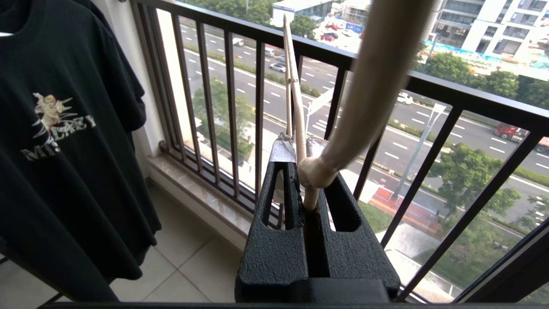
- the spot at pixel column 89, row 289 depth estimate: 65.6 centimetres.
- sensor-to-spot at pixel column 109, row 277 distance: 76.4 centimetres.
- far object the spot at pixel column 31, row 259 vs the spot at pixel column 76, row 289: The spot at pixel column 76, row 289.
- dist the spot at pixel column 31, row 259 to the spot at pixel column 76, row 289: 15.4 centimetres.
